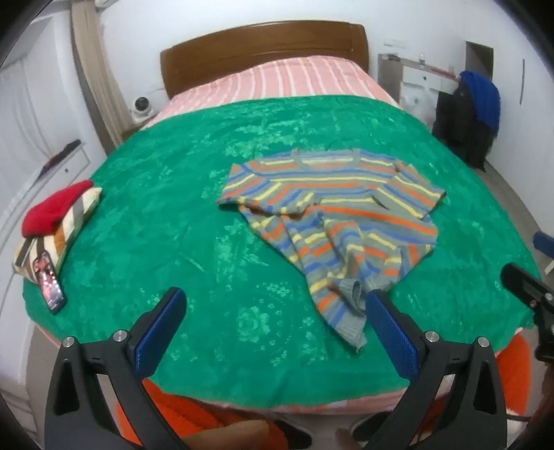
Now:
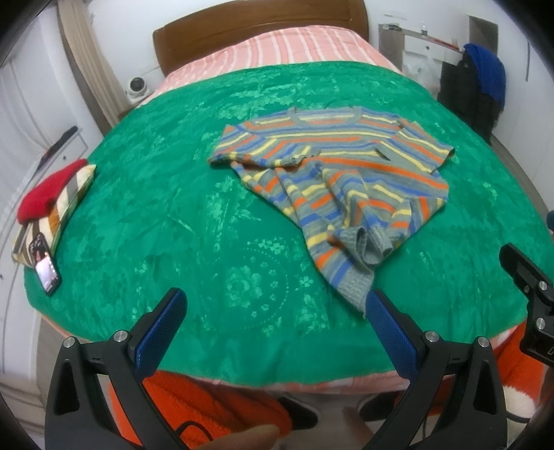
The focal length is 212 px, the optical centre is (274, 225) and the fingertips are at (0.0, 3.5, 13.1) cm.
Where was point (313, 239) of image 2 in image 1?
[315, 286]
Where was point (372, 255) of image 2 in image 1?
[365, 301]
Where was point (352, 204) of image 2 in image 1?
[349, 256]
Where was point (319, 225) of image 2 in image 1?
[320, 273]
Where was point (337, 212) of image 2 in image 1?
[335, 259]
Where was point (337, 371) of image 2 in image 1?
[335, 394]
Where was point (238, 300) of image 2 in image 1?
[248, 335]
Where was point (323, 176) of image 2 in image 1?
[325, 226]
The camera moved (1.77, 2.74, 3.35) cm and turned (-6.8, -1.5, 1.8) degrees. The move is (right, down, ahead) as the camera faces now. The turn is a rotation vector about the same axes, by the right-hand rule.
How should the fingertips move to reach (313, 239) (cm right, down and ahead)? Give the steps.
Same point in image 1: (315, 286)
Lens distortion: too large to triangulate
Estimated depth ≈ 22.2 cm
Right of the camera ≈ 4.2 cm
Down from the camera ≈ 1.6 cm
Offset = (right, down, depth) − fingertips = (4.2, 1.6, 22.2) − (0.0, 3.5, 13.1) = (4.2, -1.9, 9.1) cm
Between the fingers? no
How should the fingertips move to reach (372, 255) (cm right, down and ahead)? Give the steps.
Same point in image 1: (365, 301)
Lens distortion: too large to triangulate
Estimated depth ≈ 17.9 cm
Right of the camera ≈ 9.0 cm
Down from the camera ≈ 2.8 cm
Offset = (right, down, depth) − fingertips = (9.0, 2.8, 17.9) − (0.0, 3.5, 13.1) = (9.0, -0.7, 4.8) cm
Between the fingers? no
